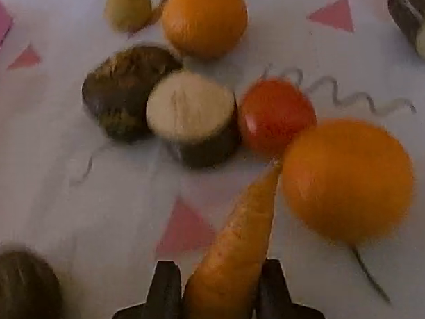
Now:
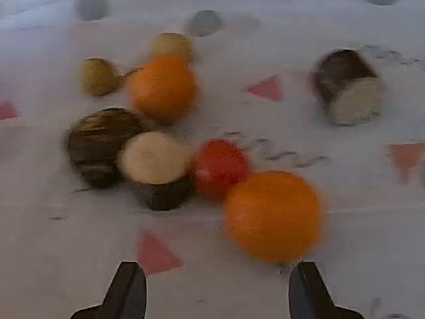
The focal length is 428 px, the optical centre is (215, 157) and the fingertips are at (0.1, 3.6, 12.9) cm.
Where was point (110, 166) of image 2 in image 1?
[137, 117]
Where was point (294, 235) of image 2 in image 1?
[373, 207]
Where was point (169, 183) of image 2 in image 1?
[208, 137]
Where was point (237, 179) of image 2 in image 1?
[297, 131]
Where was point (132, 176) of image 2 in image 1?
[163, 128]
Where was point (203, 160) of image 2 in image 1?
[252, 106]
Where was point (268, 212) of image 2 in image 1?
[340, 175]
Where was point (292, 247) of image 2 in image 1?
[370, 221]
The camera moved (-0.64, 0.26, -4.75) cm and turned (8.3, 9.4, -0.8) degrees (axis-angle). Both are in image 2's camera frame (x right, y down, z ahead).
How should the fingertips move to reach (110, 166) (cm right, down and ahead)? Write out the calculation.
In image 1: (137, 117)
Lens distortion: small
Without the rotation = (137, 117) rotated by (-8.3, -9.4, 0.8) degrees = (62, 177)
Disparity in x = 62 - 110 = -48 px
Pixels from centre = 62 - 215 = -153 px
Depth = (focal length * move right - pixels from centre * move ahead) / disparity = (428 * (-0.64) - (-153) * (-4.75)) / (-48) = (-273.92 - 726.75) / (-48) = -1000.67 / (-48) = 20.8 cm
Right of the camera: about -5.3 cm
Down from the camera: about 0.4 cm
Offset = (right, down, depth) - fingertips = (-5.3, 0.4, 20.8) - (0.1, 3.6, 12.9) = (-5.4, -3.2, 7.9) cm
Would the fingertips close on that exact spot? no
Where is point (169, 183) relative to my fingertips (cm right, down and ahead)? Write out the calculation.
In image 1: (208, 137)
Lens distortion: small
Without the rotation = (208, 137) rotated by (-8.3, -9.4, 0.8) degrees = (136, 199)
Disparity in x = 136 - 169 = -33 px
Pixels from centre = 136 - 215 = -79 px
Depth = (focal length * move right - pixels from centre * move ahead) / disparity = (428 * (-0.64) - (-79) * (-4.75)) / (-33) = (-273.92 - 375.25) / (-33) = -649.17 / (-33) = 19.7 cm
Right of the camera = (x - centre x) * depth / focal length = (169 - 215) * 19.7 / 428 = -2.1 cm
Down from the camera = (y - centre y) * depth / focal length = (183 - 157) * 19.7 / 428 = 1.2 cm
Offset = (right, down, depth) - fingertips = (-2.1, 1.2, 19.7) - (0.1, 3.6, 12.9) = (-2.2, -2.4, 6.8) cm
Would the fingertips close on that exact spot? no
